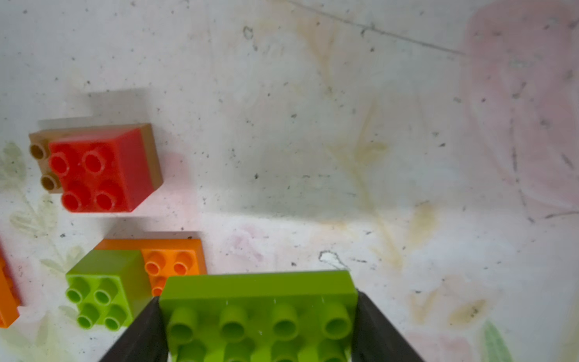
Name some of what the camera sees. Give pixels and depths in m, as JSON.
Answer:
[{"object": "green oblong brick", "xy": [257, 330], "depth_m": 0.089}]

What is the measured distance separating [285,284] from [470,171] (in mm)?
97

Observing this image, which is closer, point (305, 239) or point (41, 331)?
point (305, 239)

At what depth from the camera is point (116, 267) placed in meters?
0.128

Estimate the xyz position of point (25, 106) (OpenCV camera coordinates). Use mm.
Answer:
(-140, -37, 120)

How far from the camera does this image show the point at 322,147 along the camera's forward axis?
125mm

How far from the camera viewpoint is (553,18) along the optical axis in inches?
4.13

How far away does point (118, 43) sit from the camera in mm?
108

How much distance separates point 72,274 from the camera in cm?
12.5

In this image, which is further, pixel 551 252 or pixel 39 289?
pixel 39 289

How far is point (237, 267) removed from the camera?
15.4 centimetres

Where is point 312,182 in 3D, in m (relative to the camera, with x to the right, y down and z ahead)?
(0.011, 0.000, 0.132)

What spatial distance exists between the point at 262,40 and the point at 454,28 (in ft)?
0.244

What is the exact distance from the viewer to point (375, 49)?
109 millimetres

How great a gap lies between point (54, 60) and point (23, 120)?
0.130 ft

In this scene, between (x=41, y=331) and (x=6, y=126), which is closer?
(x=6, y=126)

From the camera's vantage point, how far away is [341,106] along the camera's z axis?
0.118 meters

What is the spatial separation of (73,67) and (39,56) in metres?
0.018
